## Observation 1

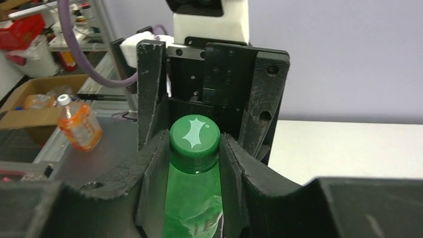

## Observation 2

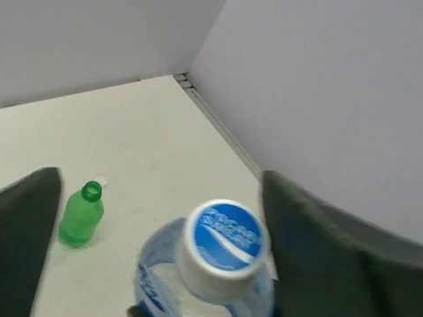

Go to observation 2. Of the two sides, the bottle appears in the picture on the left.
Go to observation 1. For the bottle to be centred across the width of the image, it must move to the right.
